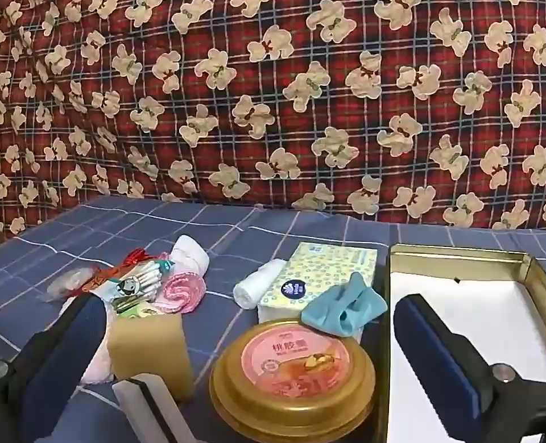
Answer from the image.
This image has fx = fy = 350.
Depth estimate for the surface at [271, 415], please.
The distance between the lens and the surface at [271, 415] is 19.1 cm.

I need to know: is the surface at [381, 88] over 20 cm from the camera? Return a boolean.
True

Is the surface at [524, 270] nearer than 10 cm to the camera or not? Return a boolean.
False

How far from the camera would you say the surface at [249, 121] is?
The surface at [249, 121] is at a depth of 56.9 cm.

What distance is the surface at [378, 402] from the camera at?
The distance from the camera to the surface at [378, 402] is 21.6 cm.

